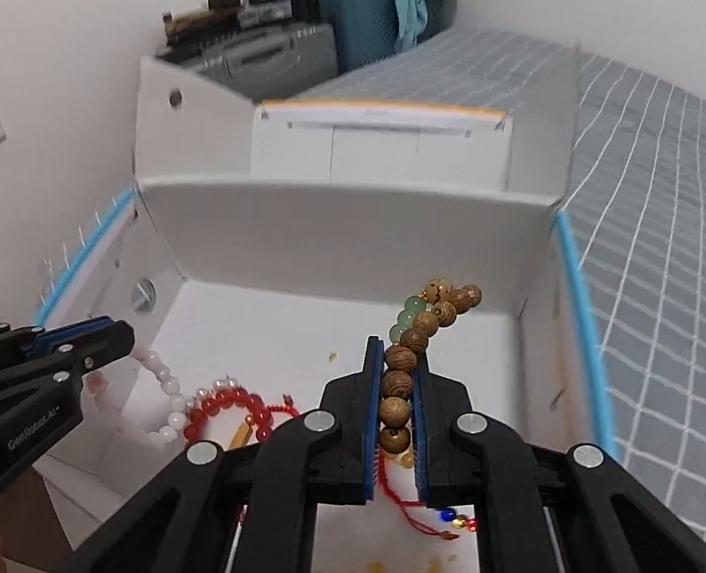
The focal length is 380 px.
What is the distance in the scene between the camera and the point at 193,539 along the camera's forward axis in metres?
0.046

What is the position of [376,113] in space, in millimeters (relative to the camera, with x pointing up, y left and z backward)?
(218, -25, -439)

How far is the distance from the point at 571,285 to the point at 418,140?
0.319 meters

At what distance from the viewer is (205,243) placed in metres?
0.316

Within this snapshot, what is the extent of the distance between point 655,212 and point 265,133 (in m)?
0.561

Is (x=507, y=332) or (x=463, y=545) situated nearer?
(x=463, y=545)

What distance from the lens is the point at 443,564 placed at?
0.183 metres

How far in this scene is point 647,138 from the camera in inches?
21.37

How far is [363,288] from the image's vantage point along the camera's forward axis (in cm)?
31.4

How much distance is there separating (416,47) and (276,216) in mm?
932

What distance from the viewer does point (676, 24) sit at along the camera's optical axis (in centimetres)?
52.5

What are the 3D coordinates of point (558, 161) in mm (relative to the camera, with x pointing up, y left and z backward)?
(87, -143, -225)

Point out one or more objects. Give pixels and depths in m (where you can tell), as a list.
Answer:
- wooden bead bracelet (407, 366)
- red bead bracelet (231, 408)
- white box (353, 220): 0.262 m
- pale pink bead bracelet (164, 397)

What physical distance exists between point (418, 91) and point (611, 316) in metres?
0.639

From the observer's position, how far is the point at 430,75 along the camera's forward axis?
0.781 m

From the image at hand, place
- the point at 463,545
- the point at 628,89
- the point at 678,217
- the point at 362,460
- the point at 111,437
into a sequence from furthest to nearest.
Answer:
the point at 628,89, the point at 678,217, the point at 111,437, the point at 463,545, the point at 362,460

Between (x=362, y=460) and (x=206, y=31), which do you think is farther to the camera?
(x=206, y=31)

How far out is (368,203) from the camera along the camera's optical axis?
9.71 inches
